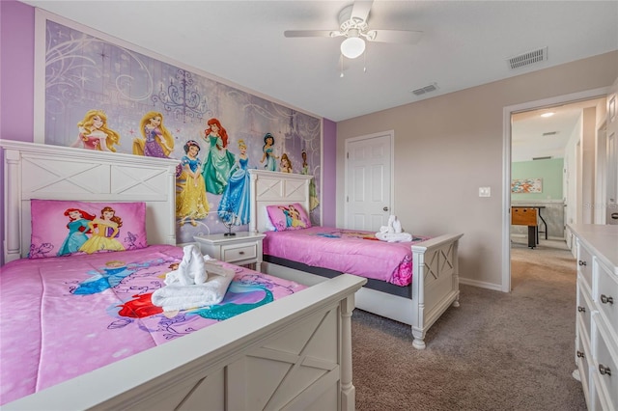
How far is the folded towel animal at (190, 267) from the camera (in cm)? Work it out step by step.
Edge pixels: (165, 277), (207, 277)
Actual span ~ 18.9 cm
Apparent span = 207 - 165 = 42 px
Focal length ~ 260 px
Depth = focal length * actual span / apparent span = 260 * 18.9 / 42 = 117.0 cm
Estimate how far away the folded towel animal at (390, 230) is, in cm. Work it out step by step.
Edge pixels: (375, 233), (408, 233)
Actual span ~ 31.7 cm
Apparent span = 408 - 375 = 33 px
Depth = focal length * actual span / apparent span = 260 * 31.7 / 33 = 249.8 cm
